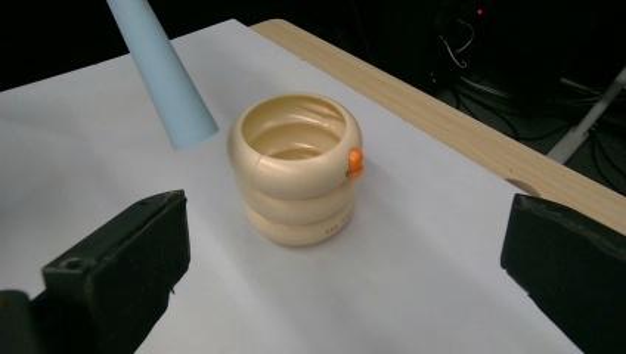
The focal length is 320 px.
- need distance the spot at [456, 53] to the cup @ [296, 183]
Roughly is fine.
- approx. 1524mm
- need distance the spot at [300, 323] to the spot at [231, 214]
Roughly is fine.
- approx. 120mm
- need distance the spot at [492, 171] to the spot at [294, 52]
Roughly is fine.
- approx. 364mm
